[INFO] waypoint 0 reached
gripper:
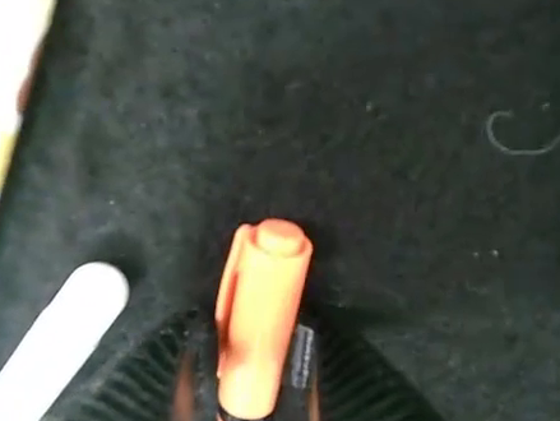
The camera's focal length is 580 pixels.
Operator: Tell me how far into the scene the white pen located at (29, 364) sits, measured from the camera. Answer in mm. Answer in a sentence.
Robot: In this image, the depth of the white pen located at (29, 364) is roughly 122 millimeters.
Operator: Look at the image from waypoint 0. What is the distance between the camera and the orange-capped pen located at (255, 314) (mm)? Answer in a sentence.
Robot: Relative to the camera, the orange-capped pen located at (255, 314) sits at a depth of 106 millimeters.
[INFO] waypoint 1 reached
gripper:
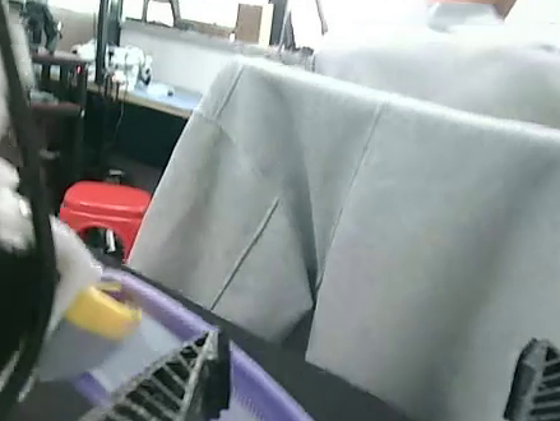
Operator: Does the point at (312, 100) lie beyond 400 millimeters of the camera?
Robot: Yes.
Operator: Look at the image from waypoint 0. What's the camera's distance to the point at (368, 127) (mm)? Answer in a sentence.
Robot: Measured from the camera, the point at (368, 127) is 98 millimeters away.
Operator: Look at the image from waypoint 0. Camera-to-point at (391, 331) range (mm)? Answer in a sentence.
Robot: Along the camera's viewing axis, the point at (391, 331) is 116 millimeters out.
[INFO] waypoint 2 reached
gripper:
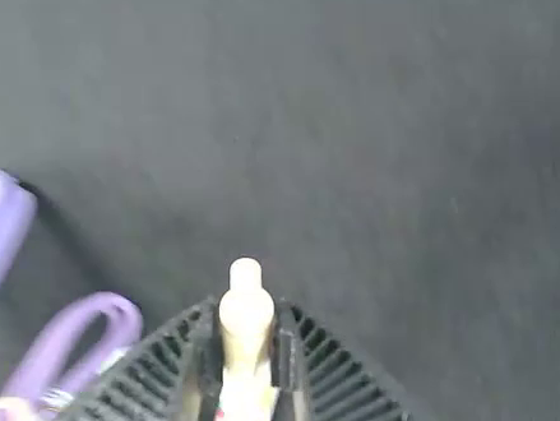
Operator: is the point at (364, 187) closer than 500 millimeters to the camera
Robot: Yes.
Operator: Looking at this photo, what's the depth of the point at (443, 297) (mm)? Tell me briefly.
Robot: The point at (443, 297) sits 236 millimeters from the camera.
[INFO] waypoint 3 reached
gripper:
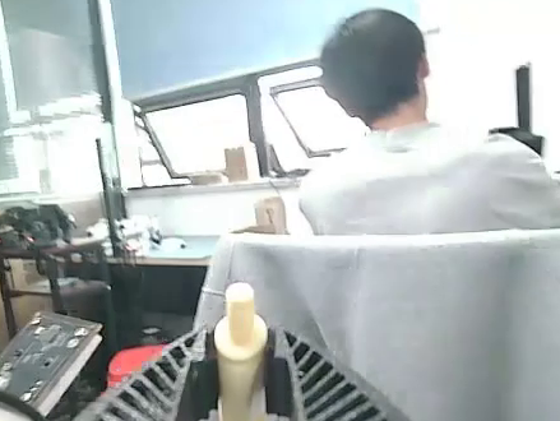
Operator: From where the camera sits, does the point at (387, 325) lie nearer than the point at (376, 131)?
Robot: Yes.
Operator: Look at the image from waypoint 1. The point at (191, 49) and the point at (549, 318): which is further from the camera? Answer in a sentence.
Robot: Of the two, the point at (191, 49) and the point at (549, 318), the farther is the point at (191, 49).
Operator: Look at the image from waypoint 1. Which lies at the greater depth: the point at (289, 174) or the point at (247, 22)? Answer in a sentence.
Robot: Of the two, the point at (289, 174) and the point at (247, 22), the farther is the point at (247, 22).
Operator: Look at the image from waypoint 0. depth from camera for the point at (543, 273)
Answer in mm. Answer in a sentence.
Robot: Relative to the camera, the point at (543, 273) sits at a depth of 109 millimeters.
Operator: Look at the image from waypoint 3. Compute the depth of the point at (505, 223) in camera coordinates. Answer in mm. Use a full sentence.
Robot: The distance from the camera to the point at (505, 223) comes out to 834 millimeters.
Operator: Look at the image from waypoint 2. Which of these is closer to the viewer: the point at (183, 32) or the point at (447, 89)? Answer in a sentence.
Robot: Between the point at (183, 32) and the point at (447, 89), the one more in the foreground is the point at (447, 89).
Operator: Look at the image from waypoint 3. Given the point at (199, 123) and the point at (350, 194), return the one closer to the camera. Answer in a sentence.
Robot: Of the point at (199, 123) and the point at (350, 194), the lower depth value goes to the point at (350, 194).
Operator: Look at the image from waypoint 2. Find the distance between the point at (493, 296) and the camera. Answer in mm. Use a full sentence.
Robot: The distance from the camera to the point at (493, 296) comes out to 230 millimeters.
